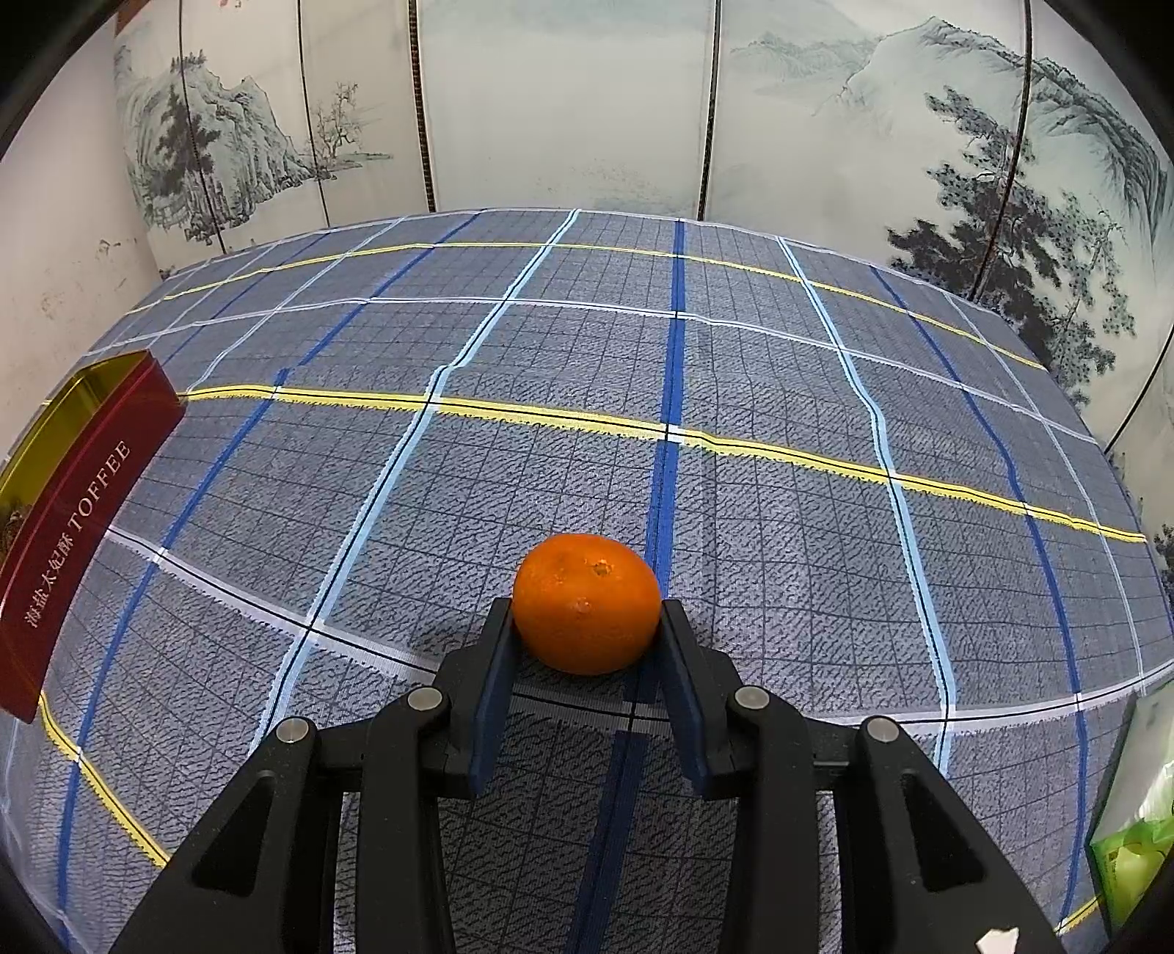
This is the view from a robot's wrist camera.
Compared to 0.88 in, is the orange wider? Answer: Yep.
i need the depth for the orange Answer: The orange sits about 4 in away.
